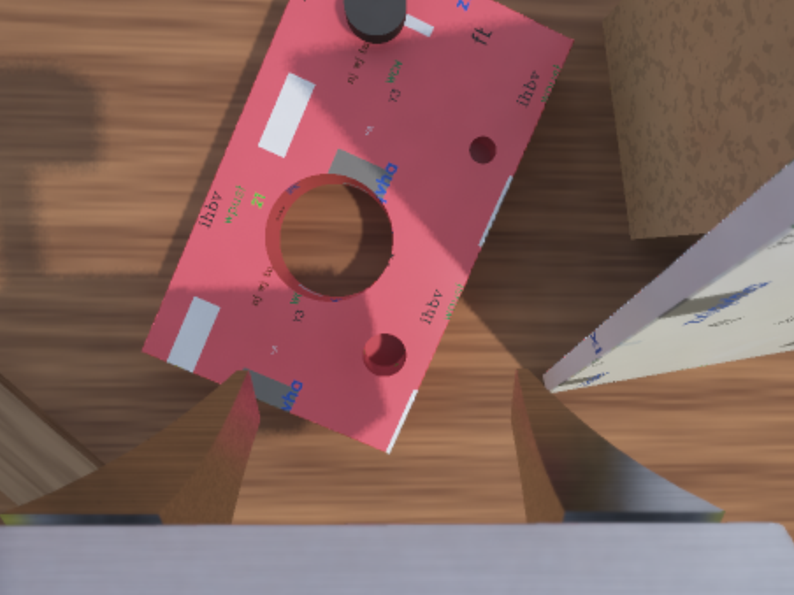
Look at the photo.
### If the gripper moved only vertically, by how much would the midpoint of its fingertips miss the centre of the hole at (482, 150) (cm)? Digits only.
8

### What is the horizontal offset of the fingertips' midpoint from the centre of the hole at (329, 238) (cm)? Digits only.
5

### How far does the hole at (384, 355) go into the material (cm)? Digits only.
2

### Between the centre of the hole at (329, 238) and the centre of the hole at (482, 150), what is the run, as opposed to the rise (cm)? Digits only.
7

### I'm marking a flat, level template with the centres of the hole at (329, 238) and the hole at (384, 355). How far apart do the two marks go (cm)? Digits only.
5

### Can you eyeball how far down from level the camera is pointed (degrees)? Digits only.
86

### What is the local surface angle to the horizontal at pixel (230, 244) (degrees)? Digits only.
0

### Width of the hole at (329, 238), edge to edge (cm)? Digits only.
5

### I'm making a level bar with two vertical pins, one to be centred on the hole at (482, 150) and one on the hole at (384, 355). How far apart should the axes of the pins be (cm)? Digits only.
9

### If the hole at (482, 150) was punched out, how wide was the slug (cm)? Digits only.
1

